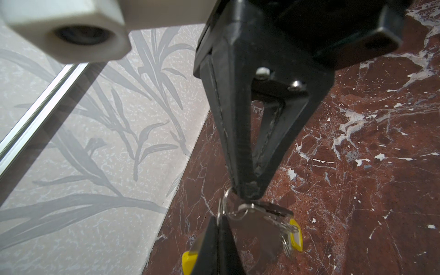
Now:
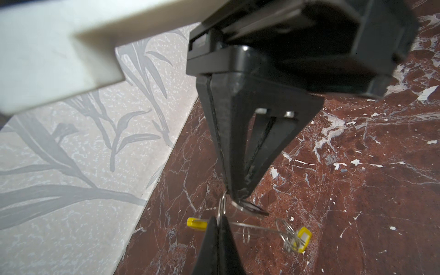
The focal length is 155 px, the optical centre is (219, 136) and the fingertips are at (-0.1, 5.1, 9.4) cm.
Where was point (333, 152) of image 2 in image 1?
[354, 148]
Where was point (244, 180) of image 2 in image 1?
[253, 172]
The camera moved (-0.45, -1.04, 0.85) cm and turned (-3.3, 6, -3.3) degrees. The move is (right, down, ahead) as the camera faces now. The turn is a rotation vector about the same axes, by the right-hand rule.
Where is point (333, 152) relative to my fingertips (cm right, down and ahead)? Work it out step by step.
In image 1: (354, 148)
Lens distortion: small
With the camera's turn undone = (354, 148) rotated by (3.3, -6, 3.3) degrees = (327, 145)
Disparity in y = 145 - 152 = -7 px, too small to triangulate
Depth: about 26.0 cm
Right of the camera: about 19.3 cm
Down from the camera: about 2.4 cm
Offset = (right, down, depth) - fingertips = (19.3, 2.4, 26.0) - (-0.1, 5.1, 9.4) = (19.4, -2.7, 16.6) cm
Between the fingers? no
